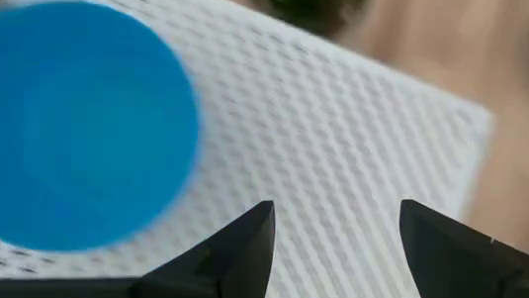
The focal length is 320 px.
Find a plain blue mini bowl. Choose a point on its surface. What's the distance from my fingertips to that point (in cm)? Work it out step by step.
Where the fingertips would meet: at (340, 217), depth: about 11.0 cm
Plain blue mini bowl: at (96, 114), depth: about 18.0 cm
Forward = object depth - fingertip depth = 18.0 - 11.0 = 7.0 cm
Right of the fingertips: about -13.2 cm
Down from the fingertips: about -4.6 cm
Distance = sqrt(forward^2 + right^2 + down^2) = sqrt(7.0^2 + (-13.2)^2 + (-4.6)^2) = 15.6 cm
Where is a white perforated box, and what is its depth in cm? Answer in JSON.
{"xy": [338, 139], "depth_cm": 21.4}
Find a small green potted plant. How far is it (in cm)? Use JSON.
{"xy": [318, 5], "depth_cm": 26.4}
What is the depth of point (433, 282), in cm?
8.4
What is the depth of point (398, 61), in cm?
36.6
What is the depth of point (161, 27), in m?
0.20
